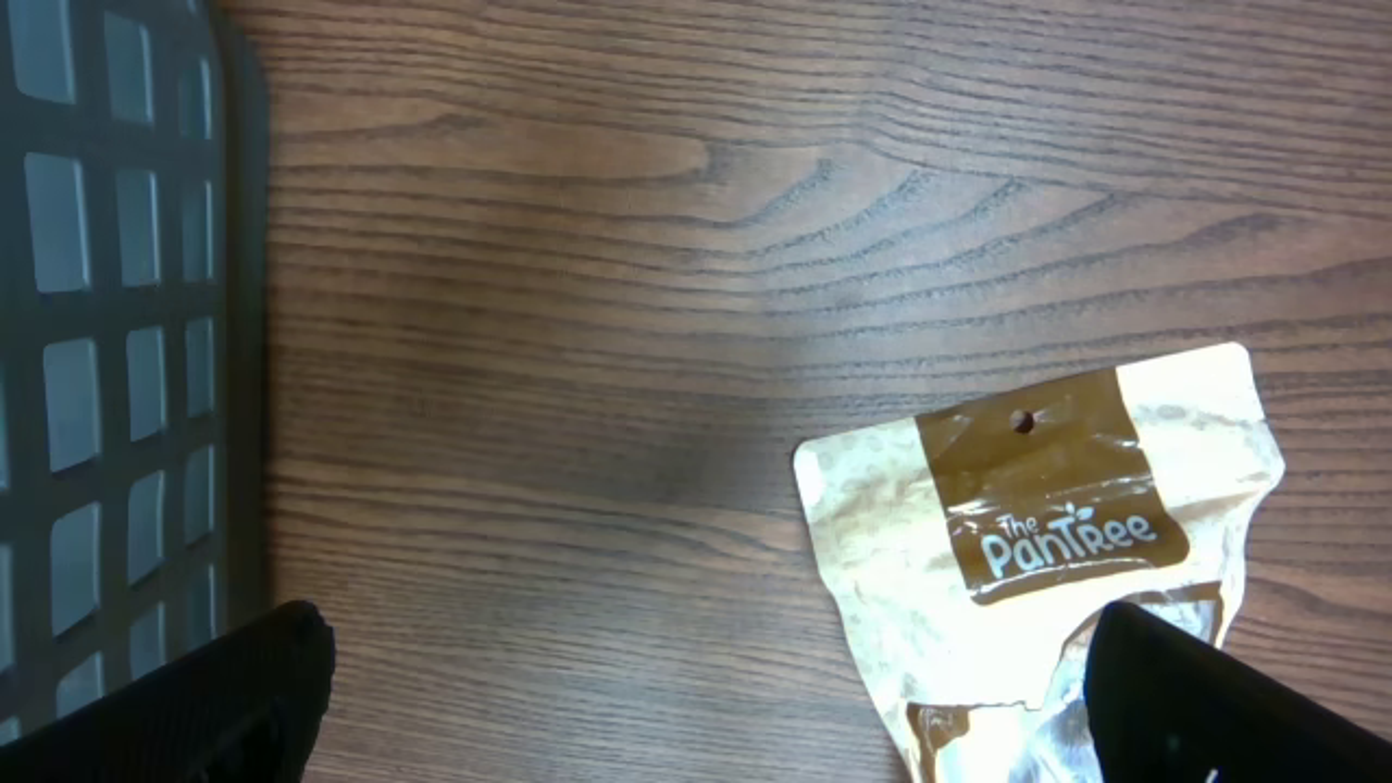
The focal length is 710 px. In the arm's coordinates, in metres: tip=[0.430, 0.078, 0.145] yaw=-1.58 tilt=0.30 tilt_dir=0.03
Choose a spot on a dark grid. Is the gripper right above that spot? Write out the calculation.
Dark grid: pixel (75, 131)
Spot straight below the gripper: (701, 421)
Offset right in the image ≈ -0.124 m
Offset up in the image ≈ 0.077 m
Image right, in the arm's axes = (cos(yaw), sin(yaw)) = (cos(-1.58), sin(-1.58)) = (-0.009, -1.000)
Image up, in the arm's axes = (-sin(yaw), cos(yaw)) = (1.000, -0.009)
Move = offset right · image right + offset up · image up = -0.124 · (-0.009, -1.000) + 0.077 · (1.000, -0.009) = (0.078, 0.123) m
New position = tip + move = (0.430, 0.078) + (0.078, 0.123) = (0.508, 0.201) m
Distance to move = √(0.078² + 0.123²) = 0.146 m
Lined up (within 0.02 m)? 0.146 ≥ 0.02, so no
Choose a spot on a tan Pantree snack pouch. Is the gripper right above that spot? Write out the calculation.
Tan Pantree snack pouch: pixel (1032, 503)
Spot straight below the gripper: (701, 421)
Offset right in the image ≈ 0.117 m
Offset up in the image ≈ -0.028 m
Image right, in the arm's axes = (cos(yaw), sin(yaw)) = (cos(-1.58), sin(-1.58)) = (-0.009, -1.000)
Image up, in the arm's axes = (-sin(yaw), cos(yaw)) = (1.000, -0.009)
Move = offset right · image right + offset up · image up = 0.117 · (-0.009, -1.000) + (-0.028) · (1.000, -0.009) = (-0.029, -0.117) m
New position = tip + move = (0.430, 0.078) + (-0.029, -0.117) = (0.401, -0.039) m
Distance to move = √((-0.029)² + (-0.117)²) = 0.121 m
Lined up (within 0.02 m)? 0.121 ≥ 0.02, so no
